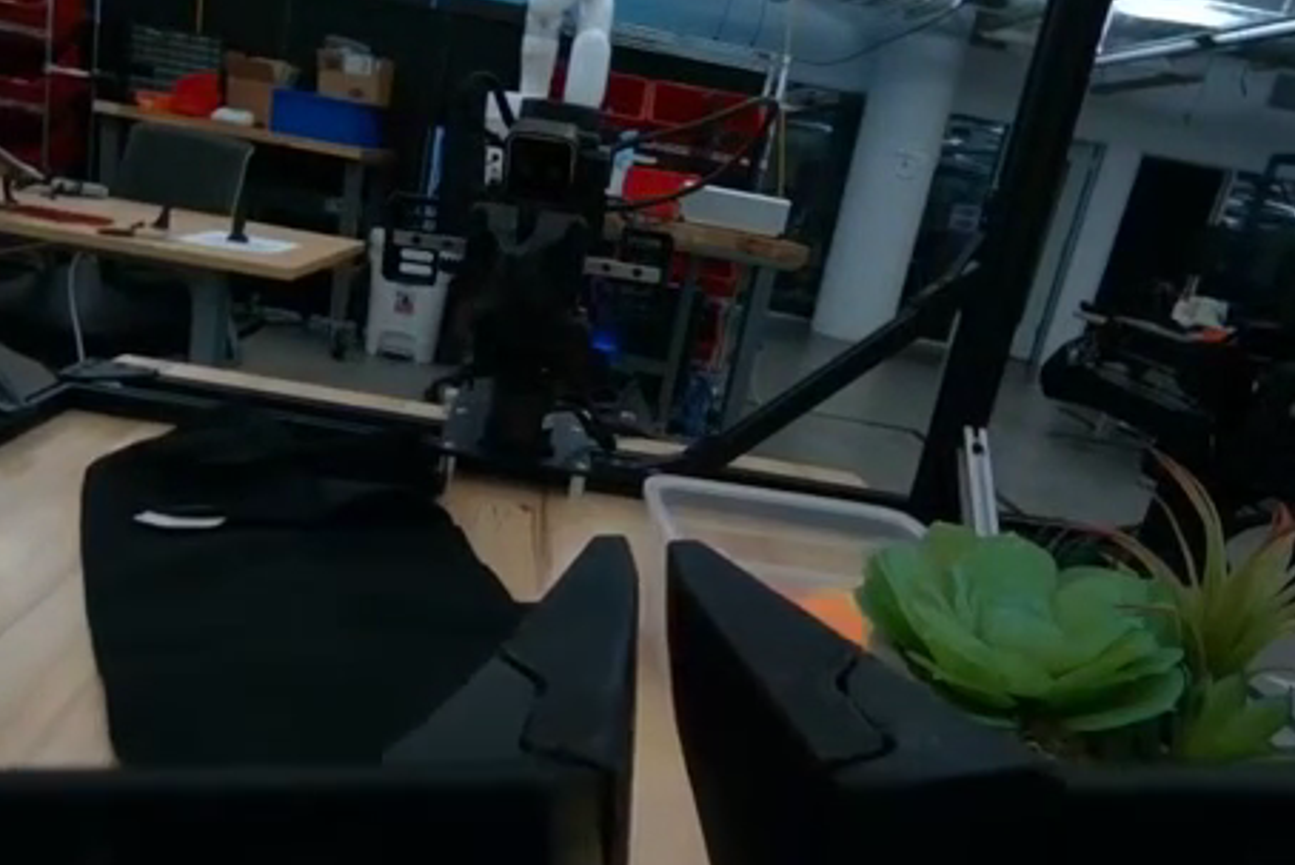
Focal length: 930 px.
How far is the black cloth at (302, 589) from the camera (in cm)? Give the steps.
Physical size ≈ 22.5 cm
Edges: (87, 594), (500, 585)
Size in pixels = √((500 - 87)² + (594 - 585)²) = 413 px
Distance = focal length × physical size / size in pixels = 930 × 22.5 / 413 = 50.7 cm
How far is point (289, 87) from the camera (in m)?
3.858
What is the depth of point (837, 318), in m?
4.953
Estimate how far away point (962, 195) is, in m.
4.779
